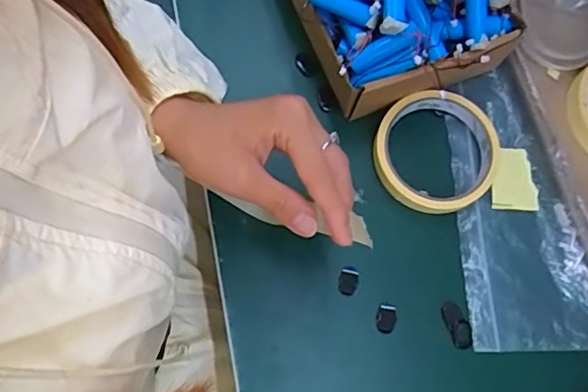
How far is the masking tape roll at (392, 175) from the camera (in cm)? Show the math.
Opposite edges: (372, 151), (500, 151)
Physical span ≈ 9.6 cm
Span in the image = 500 − 372 = 128 px
Focal length ≈ 560 px
Depth = focal length × physical span / span in the image = 560 × 9.6 / 128 = 42.0 cm
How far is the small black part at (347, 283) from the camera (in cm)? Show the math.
Opposite edges: (348, 266), (348, 296)
Physical span ≈ 2.1 cm
Span in the image = 296 − 266 = 30 px
Depth = focal length × physical span / span in the image = 560 × 2.1 / 30 = 39.2 cm
